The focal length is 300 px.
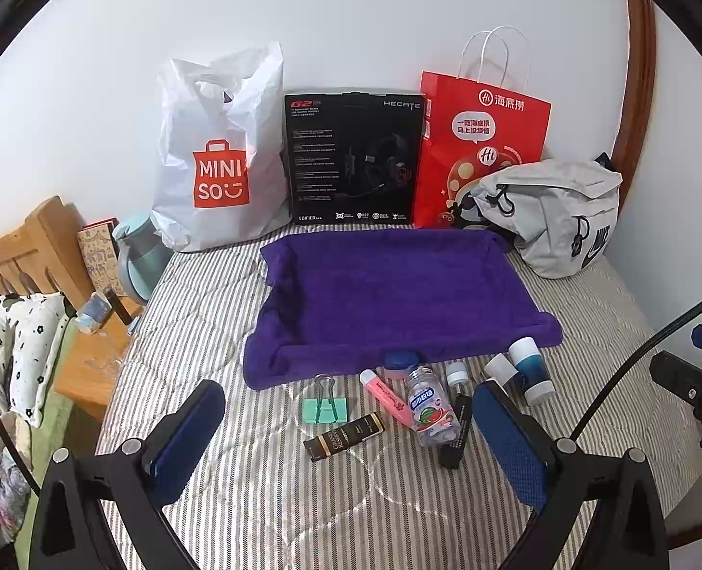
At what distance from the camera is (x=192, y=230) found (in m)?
0.43

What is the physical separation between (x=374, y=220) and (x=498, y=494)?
45.8cm

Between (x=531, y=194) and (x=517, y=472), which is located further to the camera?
(x=531, y=194)

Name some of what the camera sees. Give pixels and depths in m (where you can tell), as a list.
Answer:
- green binder clip (325, 408): 0.278 m
- striped bed (277, 516): 0.197 m
- clear bottle (431, 413)

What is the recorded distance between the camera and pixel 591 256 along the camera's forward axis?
1.341 ft

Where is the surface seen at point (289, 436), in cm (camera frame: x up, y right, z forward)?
(-14.8, -6.1, 25.9)

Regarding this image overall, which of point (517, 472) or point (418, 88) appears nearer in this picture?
point (517, 472)

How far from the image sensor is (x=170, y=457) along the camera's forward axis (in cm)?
6.1

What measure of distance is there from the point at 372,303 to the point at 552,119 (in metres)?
0.56

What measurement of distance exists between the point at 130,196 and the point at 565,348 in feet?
2.87

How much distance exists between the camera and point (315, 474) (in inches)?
9.04

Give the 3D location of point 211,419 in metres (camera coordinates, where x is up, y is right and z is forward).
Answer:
(-0.048, -0.050, 0.090)

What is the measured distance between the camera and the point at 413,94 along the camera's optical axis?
0.37 metres

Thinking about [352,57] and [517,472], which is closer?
[517,472]

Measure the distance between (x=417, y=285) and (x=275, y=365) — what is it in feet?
0.74

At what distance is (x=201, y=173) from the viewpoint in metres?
0.37

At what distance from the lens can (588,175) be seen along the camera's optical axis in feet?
1.32

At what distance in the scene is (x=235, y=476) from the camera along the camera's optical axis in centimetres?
22.2
